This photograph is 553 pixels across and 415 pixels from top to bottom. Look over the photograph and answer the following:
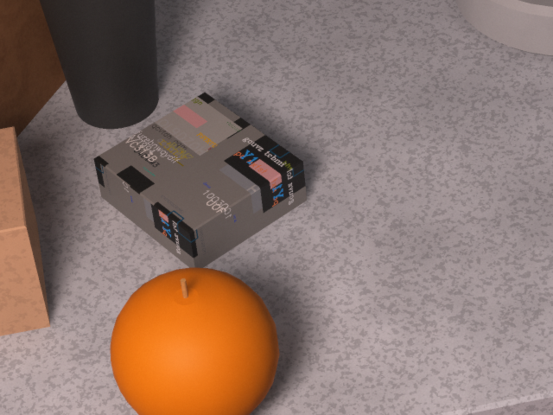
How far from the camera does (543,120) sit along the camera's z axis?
1015 millimetres

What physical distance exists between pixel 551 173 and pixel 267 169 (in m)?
0.152

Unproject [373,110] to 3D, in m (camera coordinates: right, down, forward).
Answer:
(0.054, -0.054, 1.033)

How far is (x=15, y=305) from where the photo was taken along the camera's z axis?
91.6 centimetres

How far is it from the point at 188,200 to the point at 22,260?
0.319ft

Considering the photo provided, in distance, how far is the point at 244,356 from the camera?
32.74 inches

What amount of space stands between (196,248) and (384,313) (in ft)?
0.332

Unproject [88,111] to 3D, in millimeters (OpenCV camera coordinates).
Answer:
(-104, -53, 1034)

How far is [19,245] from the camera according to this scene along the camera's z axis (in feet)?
2.921

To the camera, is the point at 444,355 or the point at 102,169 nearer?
the point at 444,355

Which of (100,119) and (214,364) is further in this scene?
(100,119)

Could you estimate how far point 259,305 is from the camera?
850 mm

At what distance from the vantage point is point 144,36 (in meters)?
1.005

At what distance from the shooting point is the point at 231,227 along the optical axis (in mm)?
951

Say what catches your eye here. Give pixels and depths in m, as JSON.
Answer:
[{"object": "box", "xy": [200, 181], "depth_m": 0.958}]

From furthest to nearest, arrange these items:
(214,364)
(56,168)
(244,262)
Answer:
(56,168)
(244,262)
(214,364)

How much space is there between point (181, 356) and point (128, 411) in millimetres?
75

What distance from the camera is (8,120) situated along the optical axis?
102.8 centimetres
